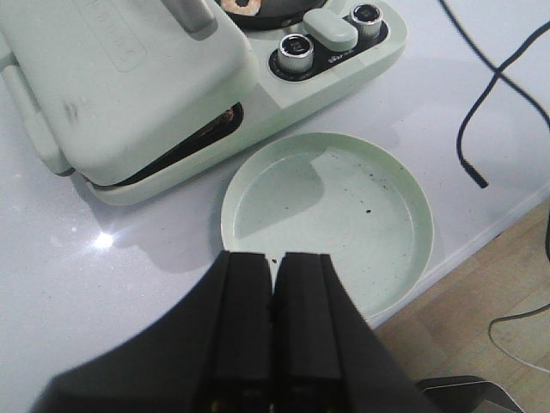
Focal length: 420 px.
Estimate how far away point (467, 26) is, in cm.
52.0
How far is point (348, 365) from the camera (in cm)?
7.2
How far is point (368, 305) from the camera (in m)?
0.345
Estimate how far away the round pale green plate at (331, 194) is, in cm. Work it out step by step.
True size ≈ 18.3 cm
Edge pixels: (238, 170), (428, 257)
Size in the image = sqrt((428 - 238)^2 + (257 - 170)^2) = 209 px
Distance from the camera = focal length * true size / size in the image = 420 * 18.3 / 209 = 36.8 cm
